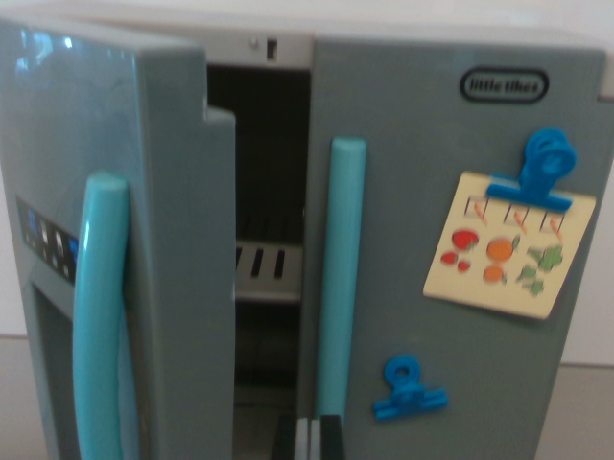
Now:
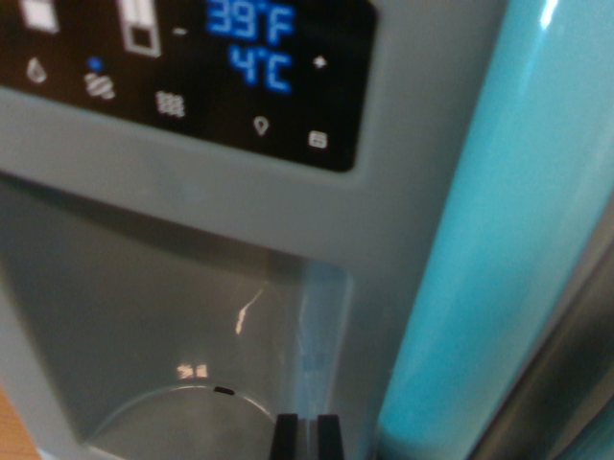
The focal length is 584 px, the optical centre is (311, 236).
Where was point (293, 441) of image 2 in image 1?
on the gripper
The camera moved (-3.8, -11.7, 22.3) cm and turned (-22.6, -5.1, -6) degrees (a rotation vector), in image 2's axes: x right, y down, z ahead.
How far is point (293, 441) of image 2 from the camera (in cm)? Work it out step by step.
Match in image 1: it moves with the camera, so can't triangulate
Depth ≈ 12.8 cm
